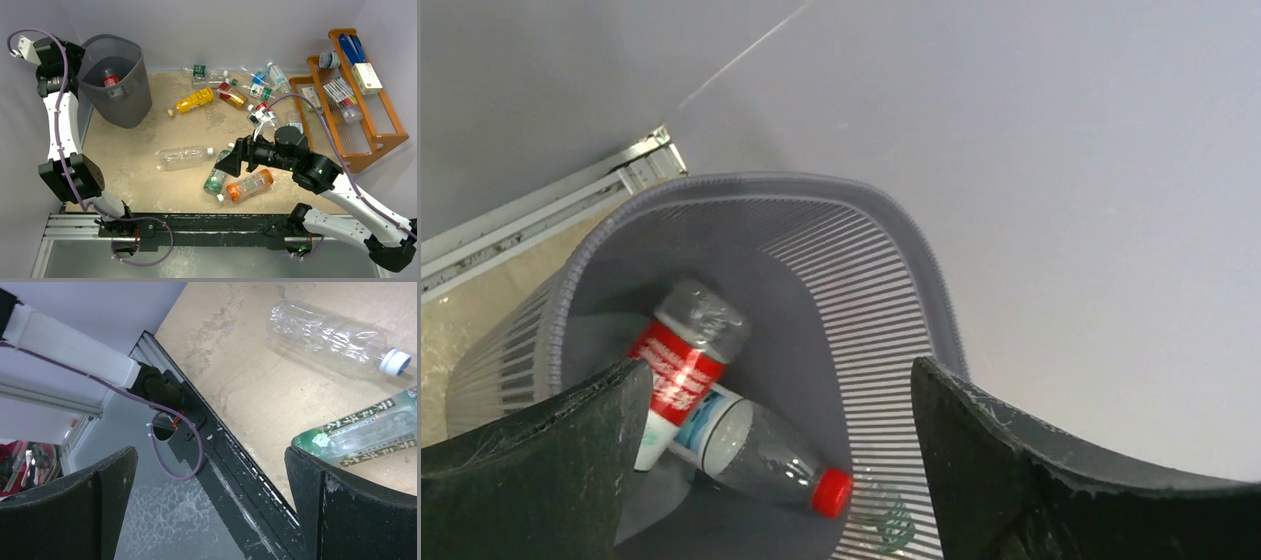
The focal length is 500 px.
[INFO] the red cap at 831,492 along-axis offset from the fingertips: 46mm.
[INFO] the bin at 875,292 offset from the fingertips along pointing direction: 139mm.
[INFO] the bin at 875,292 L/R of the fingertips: Right.
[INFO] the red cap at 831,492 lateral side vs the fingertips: Right.
